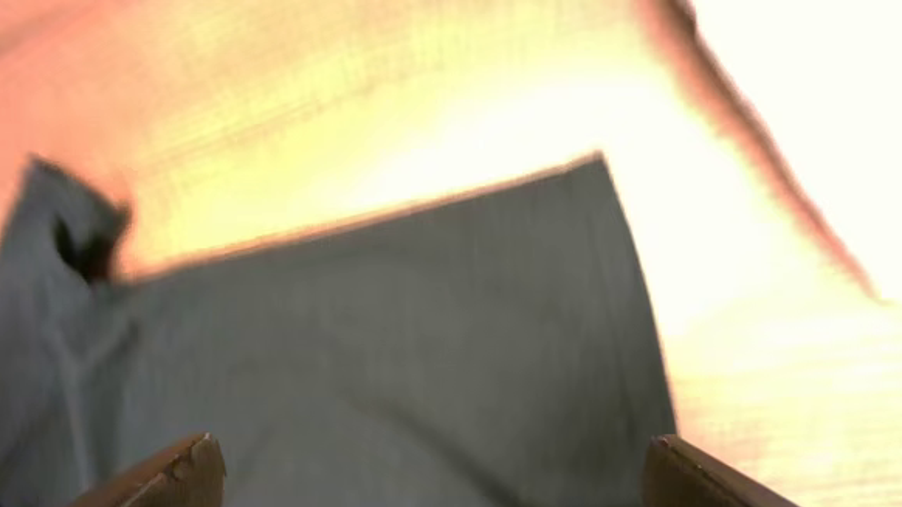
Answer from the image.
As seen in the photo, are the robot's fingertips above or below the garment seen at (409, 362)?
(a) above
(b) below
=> (b) below
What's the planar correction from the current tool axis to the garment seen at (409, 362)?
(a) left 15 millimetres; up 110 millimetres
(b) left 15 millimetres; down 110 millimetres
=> (b) left 15 millimetres; down 110 millimetres
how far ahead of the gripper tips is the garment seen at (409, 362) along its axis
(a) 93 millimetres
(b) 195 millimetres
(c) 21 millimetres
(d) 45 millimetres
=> (b) 195 millimetres
